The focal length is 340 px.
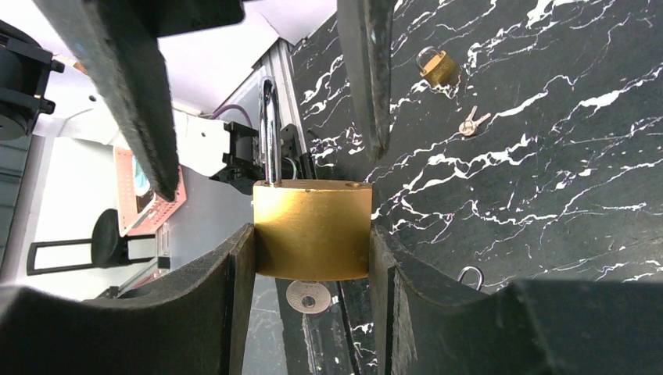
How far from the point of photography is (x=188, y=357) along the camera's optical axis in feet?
0.22

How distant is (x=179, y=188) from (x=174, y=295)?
0.84 metres

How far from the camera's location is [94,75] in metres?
0.10

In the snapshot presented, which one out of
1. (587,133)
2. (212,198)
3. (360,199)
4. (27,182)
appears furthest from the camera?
(27,182)

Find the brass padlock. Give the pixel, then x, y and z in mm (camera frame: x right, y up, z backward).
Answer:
[313,226], at (-7, -14, -133)

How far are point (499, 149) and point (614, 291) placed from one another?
0.36 m

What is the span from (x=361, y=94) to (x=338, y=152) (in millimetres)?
403

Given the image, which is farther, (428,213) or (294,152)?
(294,152)

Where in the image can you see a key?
[306, 297]

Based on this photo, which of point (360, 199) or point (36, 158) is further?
point (36, 158)

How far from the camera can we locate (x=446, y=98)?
412 mm

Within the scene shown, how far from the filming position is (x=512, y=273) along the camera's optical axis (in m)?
0.33

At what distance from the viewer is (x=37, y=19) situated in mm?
516

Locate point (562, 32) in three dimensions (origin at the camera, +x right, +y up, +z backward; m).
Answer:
(0.234, 0.161, -0.340)

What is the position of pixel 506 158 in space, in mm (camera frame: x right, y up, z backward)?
(181, 33, -351)

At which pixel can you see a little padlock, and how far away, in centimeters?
(438,66), 39.8 centimeters

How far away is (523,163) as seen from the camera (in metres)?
0.34

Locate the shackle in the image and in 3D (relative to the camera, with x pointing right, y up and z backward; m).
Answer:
(268, 133), at (-0.026, 0.024, -0.140)

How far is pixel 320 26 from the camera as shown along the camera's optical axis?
616 millimetres

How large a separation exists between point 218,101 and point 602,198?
0.75m

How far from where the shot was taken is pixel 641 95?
0.29 meters
